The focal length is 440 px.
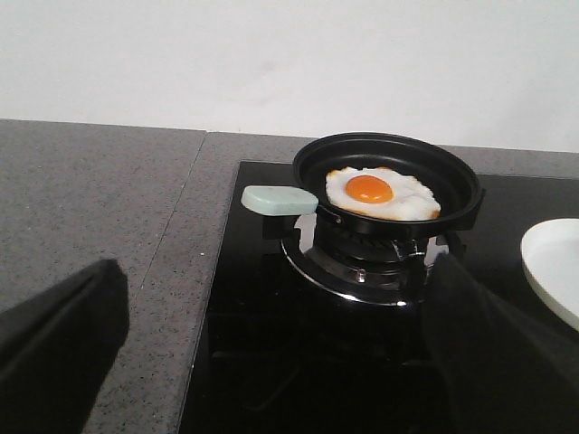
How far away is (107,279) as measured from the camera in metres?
0.090

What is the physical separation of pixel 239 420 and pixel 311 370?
0.201 ft

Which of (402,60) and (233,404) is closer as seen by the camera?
(233,404)

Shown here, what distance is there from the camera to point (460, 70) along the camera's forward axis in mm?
623

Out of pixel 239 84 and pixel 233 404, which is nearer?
pixel 233 404

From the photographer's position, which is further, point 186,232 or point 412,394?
point 186,232

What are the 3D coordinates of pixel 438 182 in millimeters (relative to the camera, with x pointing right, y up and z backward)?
(146, 15, -438)

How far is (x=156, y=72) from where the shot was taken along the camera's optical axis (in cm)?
63.0

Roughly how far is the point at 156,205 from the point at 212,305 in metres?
0.174

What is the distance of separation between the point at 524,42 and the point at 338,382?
20.73 inches

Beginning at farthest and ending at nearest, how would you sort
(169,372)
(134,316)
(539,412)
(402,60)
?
(402,60) → (134,316) → (169,372) → (539,412)

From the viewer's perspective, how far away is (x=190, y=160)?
592 millimetres

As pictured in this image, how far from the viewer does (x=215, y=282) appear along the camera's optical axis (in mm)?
389

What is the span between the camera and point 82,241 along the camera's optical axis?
43.3 centimetres

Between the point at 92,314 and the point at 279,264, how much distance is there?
1.097 feet

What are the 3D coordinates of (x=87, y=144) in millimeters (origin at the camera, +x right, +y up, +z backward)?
(-280, 73, -616)

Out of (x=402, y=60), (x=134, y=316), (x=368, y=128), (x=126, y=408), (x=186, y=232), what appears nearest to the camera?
(x=126, y=408)

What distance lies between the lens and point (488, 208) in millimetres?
524

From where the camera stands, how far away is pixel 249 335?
13.42 inches

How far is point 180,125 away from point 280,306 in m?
0.398

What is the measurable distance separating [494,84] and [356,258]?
394 millimetres

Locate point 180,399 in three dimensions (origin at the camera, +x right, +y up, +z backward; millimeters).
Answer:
(-73, -135, -297)

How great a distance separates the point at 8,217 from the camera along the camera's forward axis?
1.512 feet
